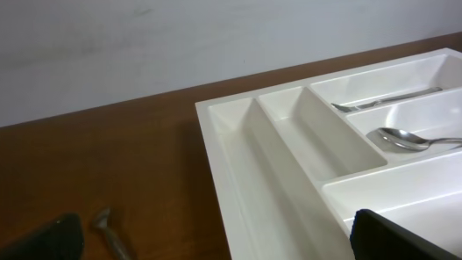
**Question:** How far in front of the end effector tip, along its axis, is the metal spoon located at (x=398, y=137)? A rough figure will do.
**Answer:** 25 centimetres

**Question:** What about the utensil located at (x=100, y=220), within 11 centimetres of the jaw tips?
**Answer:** no

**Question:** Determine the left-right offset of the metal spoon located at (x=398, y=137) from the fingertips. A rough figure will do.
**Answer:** right 23 centimetres

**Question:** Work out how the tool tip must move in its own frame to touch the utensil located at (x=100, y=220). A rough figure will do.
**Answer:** left 13 centimetres, then down 17 centimetres, then forward 17 centimetres

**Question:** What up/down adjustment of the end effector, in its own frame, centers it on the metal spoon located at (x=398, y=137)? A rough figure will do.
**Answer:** down 10 centimetres

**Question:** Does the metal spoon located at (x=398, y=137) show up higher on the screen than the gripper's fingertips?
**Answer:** yes

